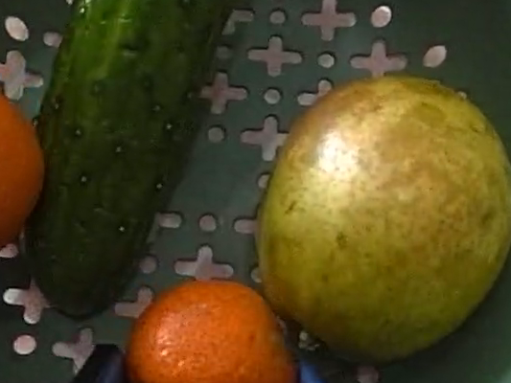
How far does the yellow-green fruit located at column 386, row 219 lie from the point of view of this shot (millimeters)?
~138 millimeters

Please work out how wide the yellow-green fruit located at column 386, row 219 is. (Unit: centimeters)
~5.4 centimeters

